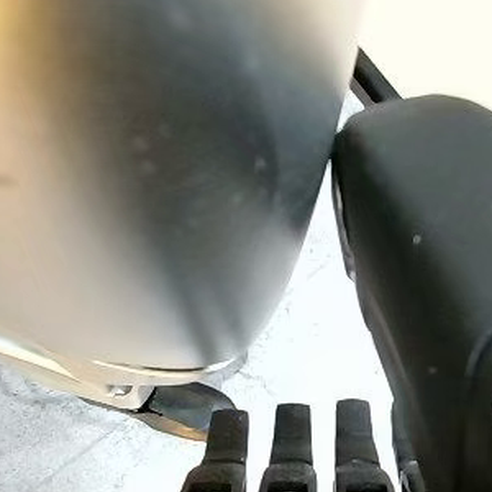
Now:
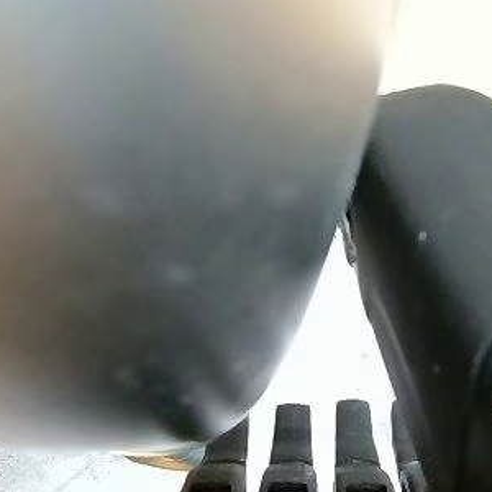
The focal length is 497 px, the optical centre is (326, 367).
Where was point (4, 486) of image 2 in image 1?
[30, 445]
